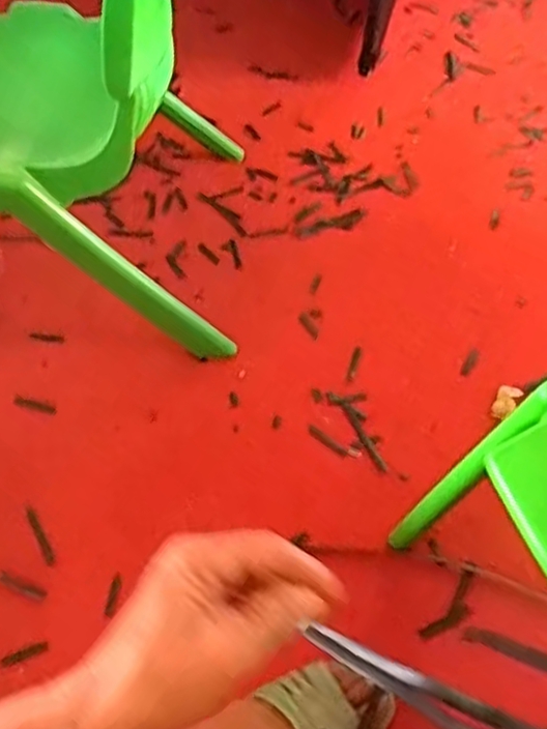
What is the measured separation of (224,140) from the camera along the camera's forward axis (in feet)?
3.795

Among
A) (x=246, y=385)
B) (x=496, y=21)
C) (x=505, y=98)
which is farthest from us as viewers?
(x=496, y=21)

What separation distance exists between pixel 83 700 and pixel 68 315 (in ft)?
2.544

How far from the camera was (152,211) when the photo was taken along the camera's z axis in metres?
1.116

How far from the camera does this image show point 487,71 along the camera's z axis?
1333 millimetres

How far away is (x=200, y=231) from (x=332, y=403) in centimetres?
33.4

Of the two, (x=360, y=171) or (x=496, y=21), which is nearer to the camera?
(x=360, y=171)

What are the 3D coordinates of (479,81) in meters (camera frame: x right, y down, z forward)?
(0.343, -0.476, 1.316)

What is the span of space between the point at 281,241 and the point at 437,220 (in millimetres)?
230

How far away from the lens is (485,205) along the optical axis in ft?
3.801

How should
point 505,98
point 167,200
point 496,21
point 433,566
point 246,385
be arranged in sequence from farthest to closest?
point 496,21 → point 505,98 → point 167,200 → point 246,385 → point 433,566

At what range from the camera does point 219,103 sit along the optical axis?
1.229m

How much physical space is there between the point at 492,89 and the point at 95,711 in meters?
1.247

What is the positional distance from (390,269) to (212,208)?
0.274 meters

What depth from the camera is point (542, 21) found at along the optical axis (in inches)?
56.33

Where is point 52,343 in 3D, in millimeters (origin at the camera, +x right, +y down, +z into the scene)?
(-294, -28, 1002)

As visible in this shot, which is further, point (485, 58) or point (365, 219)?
point (485, 58)

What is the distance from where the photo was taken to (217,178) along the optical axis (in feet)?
3.728

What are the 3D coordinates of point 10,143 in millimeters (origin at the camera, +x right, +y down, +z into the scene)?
(-356, -299, 1015)

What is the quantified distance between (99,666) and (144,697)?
2.4cm

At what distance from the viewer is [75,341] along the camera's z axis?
1004 millimetres

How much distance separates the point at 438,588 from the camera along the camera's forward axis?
0.831 meters

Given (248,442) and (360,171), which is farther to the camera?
(360,171)
